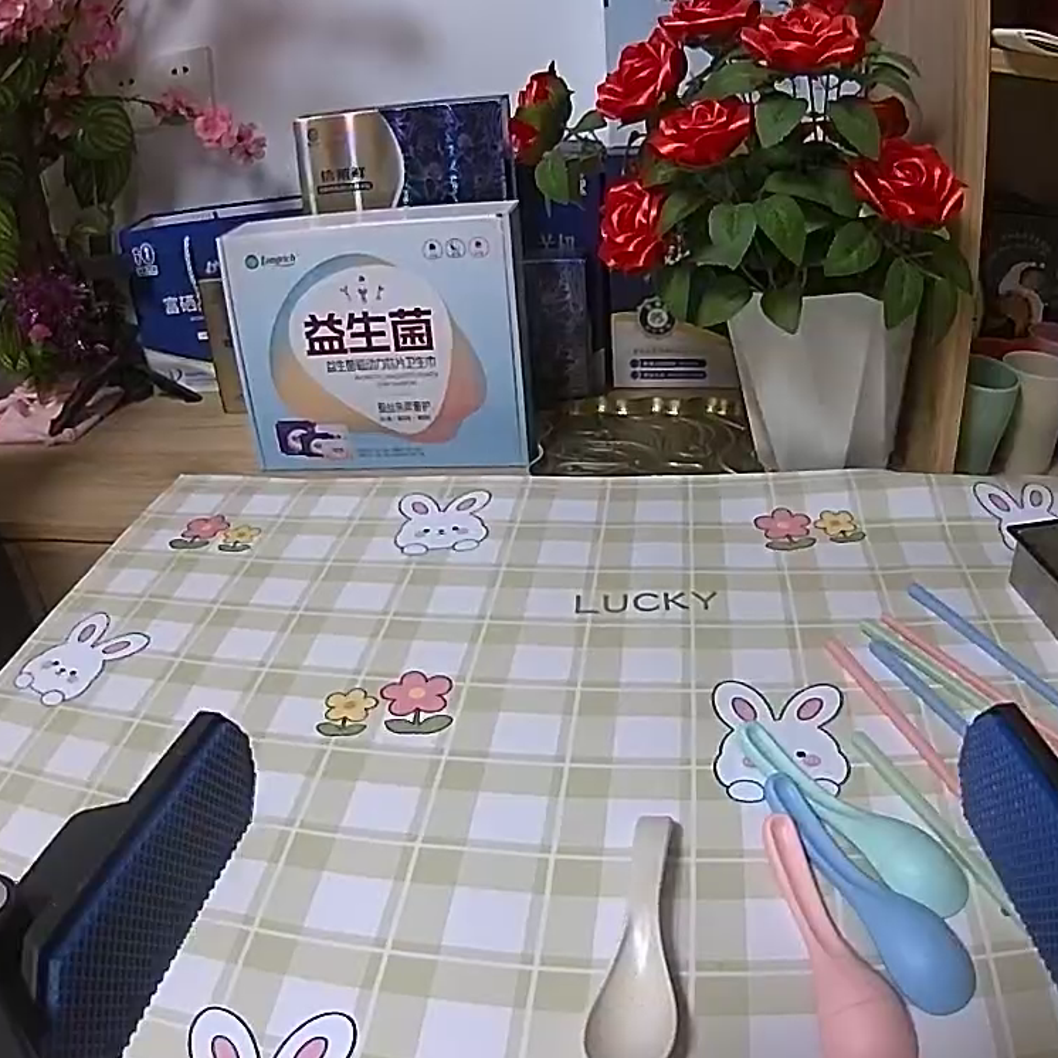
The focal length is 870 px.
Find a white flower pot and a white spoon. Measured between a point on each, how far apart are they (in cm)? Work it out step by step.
White flower pot: pixel (821, 387), depth ~ 67.4 cm
White spoon: pixel (633, 1014), depth ~ 29.2 cm
Offset across the image ~ 31.9 cm
Depth offset = 67.4 - 29.2 = 38.2 cm
Total distance = sqrt(offset across the image**2 + depth offset**2) = sqrt(31.9**2 + 38.2**2) = 49.8 cm
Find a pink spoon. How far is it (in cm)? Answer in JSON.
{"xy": [870, 1041], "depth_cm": 27.5}
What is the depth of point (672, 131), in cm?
53.5
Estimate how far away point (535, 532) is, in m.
0.649
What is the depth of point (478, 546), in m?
0.632
